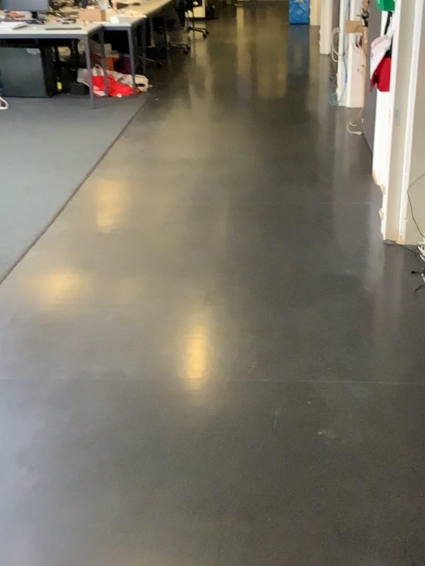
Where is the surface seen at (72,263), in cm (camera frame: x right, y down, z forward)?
(-71, -10, 369)

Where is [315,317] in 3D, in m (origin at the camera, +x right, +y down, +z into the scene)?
(0.44, 0.15, 3.10)

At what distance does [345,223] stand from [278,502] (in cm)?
219

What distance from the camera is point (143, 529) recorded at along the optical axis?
6.84ft

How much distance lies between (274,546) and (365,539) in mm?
250

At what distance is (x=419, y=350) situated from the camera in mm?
2817

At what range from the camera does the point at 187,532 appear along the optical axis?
6.78 feet

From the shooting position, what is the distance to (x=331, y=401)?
2.56 metres

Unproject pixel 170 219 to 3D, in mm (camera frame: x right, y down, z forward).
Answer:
(-245, -369, 4176)

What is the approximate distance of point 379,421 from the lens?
2450 millimetres

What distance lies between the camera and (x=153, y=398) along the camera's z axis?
264cm

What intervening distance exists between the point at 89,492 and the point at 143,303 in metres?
1.19

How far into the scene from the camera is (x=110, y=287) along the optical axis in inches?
136

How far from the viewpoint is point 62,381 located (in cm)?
275

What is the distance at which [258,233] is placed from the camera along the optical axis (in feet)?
12.9
